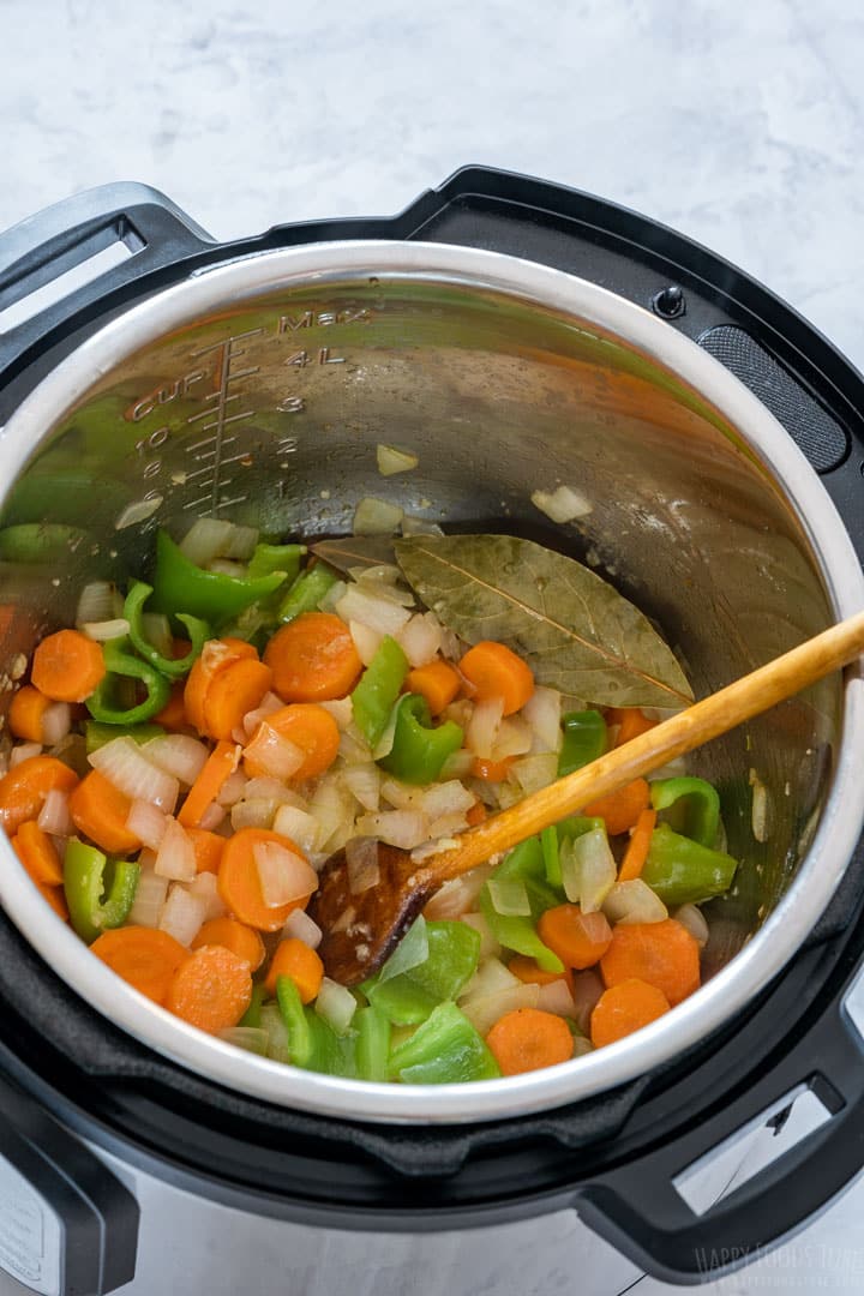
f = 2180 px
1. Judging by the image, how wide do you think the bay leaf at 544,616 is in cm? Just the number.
3.2
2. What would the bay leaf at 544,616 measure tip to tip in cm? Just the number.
10.0
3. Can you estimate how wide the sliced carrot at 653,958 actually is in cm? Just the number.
2.6
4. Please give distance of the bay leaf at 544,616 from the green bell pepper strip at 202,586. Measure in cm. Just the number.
10.2
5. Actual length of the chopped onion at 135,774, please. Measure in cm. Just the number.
2.7
